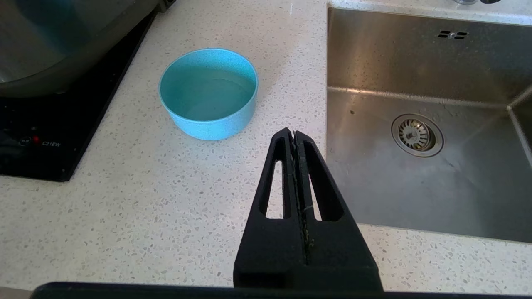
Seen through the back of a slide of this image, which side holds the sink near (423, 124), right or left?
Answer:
Left
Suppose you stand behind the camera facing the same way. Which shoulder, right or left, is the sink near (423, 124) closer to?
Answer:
Right
